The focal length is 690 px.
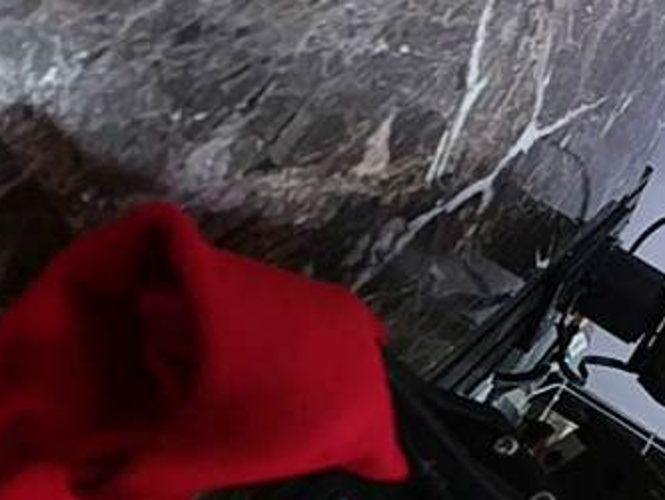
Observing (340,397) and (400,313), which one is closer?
(340,397)

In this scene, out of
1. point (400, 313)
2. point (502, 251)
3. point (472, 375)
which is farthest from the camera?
point (472, 375)

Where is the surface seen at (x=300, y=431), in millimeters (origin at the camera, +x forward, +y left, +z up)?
(86, 4, -23)

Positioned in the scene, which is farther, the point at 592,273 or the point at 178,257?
the point at 592,273

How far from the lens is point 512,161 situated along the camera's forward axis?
22.9 centimetres

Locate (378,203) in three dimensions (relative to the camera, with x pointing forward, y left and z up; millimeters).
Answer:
(161, -11, 11)

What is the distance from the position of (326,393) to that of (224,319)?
2.1cm

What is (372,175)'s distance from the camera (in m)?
0.151

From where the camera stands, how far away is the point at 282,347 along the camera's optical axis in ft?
0.280

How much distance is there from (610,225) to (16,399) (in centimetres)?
50.2

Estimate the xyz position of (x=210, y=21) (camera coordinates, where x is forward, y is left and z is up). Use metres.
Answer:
(0.088, 0.017, 0.031)

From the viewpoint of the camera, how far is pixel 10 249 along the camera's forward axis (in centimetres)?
8.0

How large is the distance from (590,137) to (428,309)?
139 millimetres

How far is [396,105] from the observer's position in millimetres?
142

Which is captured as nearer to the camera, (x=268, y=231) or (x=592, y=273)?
(x=268, y=231)

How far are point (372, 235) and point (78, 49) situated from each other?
104 mm

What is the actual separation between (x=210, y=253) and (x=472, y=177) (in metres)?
0.135

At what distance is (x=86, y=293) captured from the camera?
84mm

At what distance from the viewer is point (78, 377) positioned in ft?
0.276

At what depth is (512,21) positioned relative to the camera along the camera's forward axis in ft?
0.547

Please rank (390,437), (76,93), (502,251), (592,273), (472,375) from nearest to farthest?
(76,93) → (390,437) → (502,251) → (472,375) → (592,273)

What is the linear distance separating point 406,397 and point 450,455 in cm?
1.4

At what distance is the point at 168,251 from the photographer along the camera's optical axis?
8.1 cm
